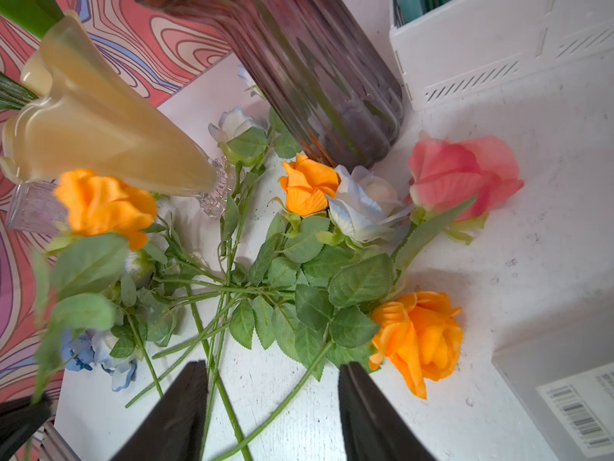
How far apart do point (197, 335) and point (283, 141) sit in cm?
28.0

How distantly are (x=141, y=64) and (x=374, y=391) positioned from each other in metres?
0.691

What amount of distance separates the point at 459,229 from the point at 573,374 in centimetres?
9.3

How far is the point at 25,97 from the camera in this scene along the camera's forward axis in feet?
0.750

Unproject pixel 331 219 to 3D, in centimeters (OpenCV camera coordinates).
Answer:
(2.1, -1.0, 24.7)

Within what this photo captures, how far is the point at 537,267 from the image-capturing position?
19.8 centimetres

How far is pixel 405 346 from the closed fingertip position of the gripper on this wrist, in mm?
113

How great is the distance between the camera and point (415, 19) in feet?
0.589

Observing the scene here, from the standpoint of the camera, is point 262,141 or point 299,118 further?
point 262,141

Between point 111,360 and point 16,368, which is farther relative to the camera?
point 16,368

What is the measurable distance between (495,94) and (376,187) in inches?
4.65

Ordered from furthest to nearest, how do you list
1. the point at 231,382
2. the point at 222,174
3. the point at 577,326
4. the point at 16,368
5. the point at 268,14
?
the point at 16,368 > the point at 222,174 > the point at 231,382 > the point at 577,326 > the point at 268,14

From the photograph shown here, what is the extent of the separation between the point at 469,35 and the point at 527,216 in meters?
0.126

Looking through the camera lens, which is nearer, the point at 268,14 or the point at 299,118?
the point at 268,14

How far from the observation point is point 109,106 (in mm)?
208

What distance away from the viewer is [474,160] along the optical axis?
0.598 feet

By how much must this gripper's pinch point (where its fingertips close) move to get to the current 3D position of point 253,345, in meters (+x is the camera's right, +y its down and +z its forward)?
(-0.055, 0.079, 0.210)

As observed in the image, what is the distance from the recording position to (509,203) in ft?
0.698

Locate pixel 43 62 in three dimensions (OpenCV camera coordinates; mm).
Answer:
(-196, -117, 169)

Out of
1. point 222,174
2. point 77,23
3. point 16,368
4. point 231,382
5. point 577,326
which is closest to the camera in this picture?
point 577,326

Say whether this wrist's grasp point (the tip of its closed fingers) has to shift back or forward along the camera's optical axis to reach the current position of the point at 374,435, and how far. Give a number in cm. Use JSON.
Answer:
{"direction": "back", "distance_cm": 2.8}

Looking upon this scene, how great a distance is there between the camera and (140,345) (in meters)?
0.383

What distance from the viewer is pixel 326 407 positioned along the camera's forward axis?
250 millimetres

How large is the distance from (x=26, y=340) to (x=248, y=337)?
27.25 inches

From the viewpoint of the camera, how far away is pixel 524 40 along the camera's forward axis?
19.5cm

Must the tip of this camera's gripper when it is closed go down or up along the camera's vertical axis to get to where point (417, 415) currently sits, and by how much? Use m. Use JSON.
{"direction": "down", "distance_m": 0.086}

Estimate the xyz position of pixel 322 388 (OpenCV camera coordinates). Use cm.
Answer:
(1.4, 14.4, 25.6)
